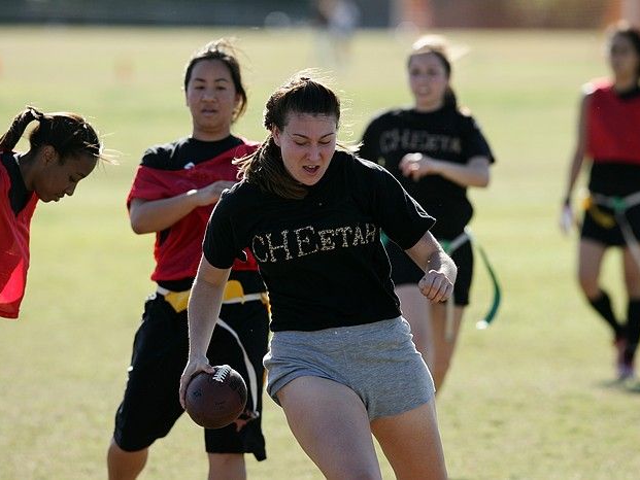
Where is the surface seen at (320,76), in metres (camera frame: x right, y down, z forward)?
(0.00, -0.59, 9.29)

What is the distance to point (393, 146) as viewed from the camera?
1416 centimetres

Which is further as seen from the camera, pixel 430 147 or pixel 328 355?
pixel 430 147

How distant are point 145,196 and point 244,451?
1233mm

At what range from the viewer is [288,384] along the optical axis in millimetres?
8875

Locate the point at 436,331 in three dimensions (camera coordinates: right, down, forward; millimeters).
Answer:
(651, 510, 14471)

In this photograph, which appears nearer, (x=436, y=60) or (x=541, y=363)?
(x=436, y=60)

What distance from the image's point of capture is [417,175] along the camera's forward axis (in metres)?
13.1

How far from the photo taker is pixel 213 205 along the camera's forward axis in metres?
11.0

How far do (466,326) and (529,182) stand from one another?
2032 cm

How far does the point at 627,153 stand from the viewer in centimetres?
1863

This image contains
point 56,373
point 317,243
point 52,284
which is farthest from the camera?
point 52,284

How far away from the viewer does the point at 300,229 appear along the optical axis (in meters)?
8.90

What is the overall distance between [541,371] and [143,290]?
309 inches

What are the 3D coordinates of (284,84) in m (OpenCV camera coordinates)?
(-0.12, -0.54, 9.07)

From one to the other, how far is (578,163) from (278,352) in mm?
10136

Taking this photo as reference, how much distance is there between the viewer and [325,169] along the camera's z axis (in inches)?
350

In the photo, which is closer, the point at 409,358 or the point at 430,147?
the point at 409,358

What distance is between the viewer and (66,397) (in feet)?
55.5

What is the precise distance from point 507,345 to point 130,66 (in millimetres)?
57284

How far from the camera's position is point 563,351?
20679 millimetres

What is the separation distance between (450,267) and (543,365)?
1067 centimetres

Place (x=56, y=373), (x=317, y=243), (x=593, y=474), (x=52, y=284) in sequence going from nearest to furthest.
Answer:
(x=317, y=243)
(x=593, y=474)
(x=56, y=373)
(x=52, y=284)
